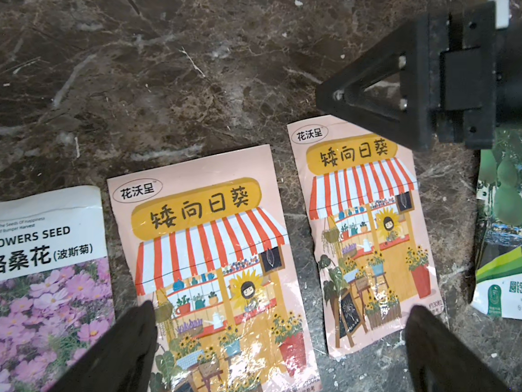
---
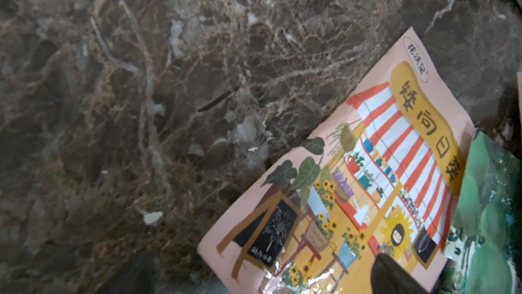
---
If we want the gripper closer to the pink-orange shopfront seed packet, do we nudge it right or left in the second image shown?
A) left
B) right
B
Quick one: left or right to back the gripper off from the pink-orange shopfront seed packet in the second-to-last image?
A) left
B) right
A
